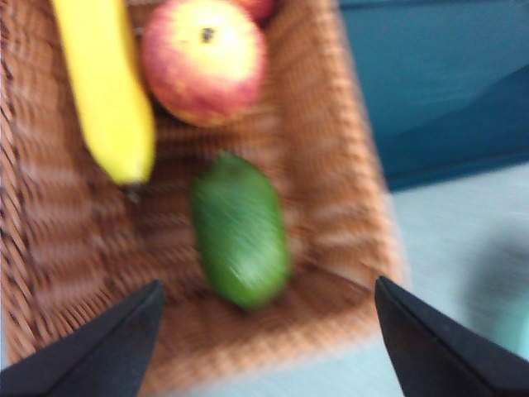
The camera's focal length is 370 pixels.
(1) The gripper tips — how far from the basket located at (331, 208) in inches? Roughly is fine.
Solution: 5
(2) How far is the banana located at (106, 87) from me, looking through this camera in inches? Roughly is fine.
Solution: 8
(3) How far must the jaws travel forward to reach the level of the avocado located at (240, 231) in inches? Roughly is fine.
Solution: 3
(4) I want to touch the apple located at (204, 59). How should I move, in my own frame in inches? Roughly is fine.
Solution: left: 1, up: 3 and forward: 4
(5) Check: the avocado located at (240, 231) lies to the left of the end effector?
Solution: Yes.
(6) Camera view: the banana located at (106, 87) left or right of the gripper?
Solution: left
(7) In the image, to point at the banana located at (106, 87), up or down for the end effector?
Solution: up
